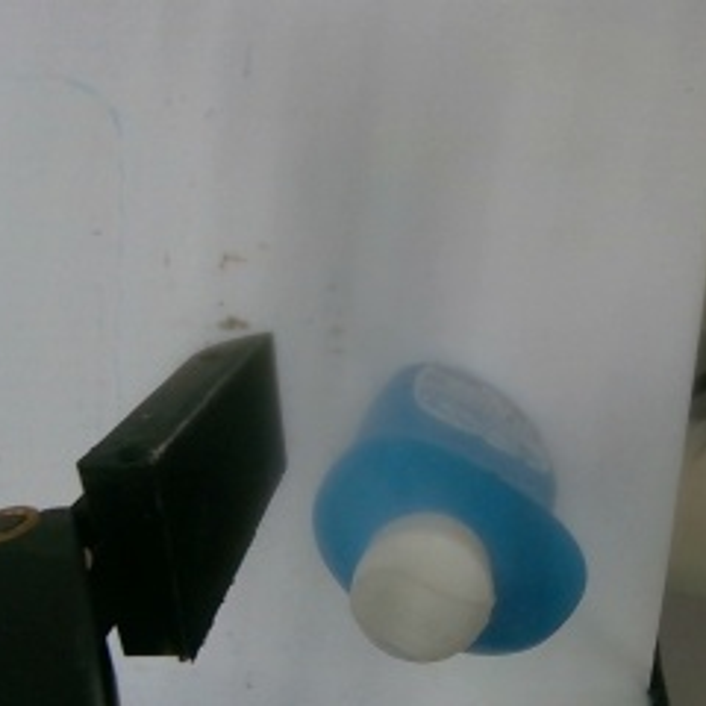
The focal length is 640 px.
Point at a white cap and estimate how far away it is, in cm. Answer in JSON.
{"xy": [422, 586], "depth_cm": 14.0}
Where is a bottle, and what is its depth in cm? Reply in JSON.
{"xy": [454, 557], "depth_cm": 14.5}
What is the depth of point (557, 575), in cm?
18.1
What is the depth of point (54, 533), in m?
0.066
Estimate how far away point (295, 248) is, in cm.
32.6
